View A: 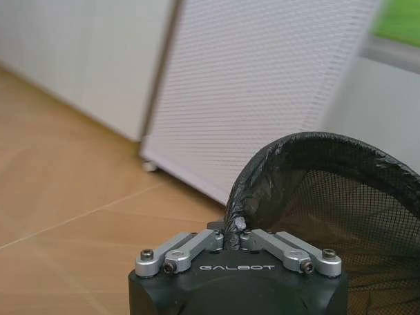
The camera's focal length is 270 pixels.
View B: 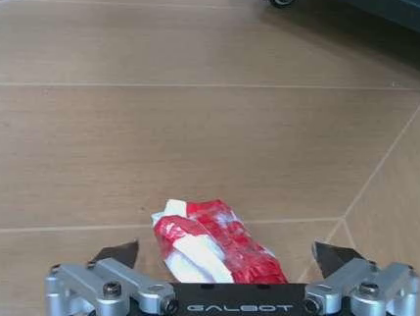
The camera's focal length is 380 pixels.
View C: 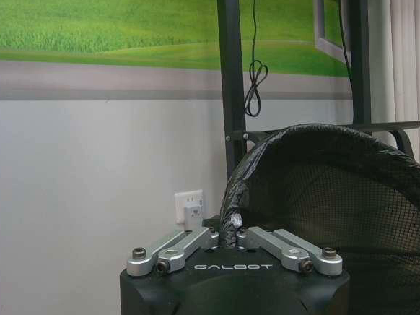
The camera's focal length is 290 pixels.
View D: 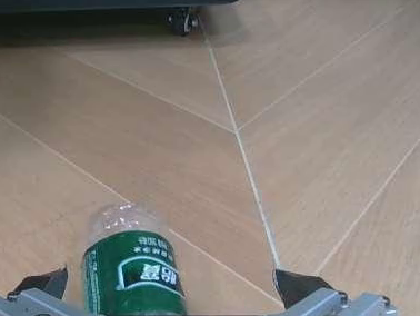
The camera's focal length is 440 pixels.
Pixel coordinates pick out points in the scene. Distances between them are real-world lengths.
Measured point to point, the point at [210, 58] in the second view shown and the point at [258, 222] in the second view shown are 0.181 m apart.
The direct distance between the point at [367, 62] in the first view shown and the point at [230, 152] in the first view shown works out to 0.730 m.
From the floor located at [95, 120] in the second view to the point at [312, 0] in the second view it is 0.313 m.
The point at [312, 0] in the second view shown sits 0.462 m from the camera.
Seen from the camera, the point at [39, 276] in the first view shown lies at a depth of 0.547 m.
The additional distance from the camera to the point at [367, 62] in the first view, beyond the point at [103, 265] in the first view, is 0.487 m.
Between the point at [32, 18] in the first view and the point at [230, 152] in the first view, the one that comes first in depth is the point at [230, 152] in the first view.
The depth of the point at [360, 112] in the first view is 1.151 m.
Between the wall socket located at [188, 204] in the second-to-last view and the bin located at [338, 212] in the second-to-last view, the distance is 0.544 m.
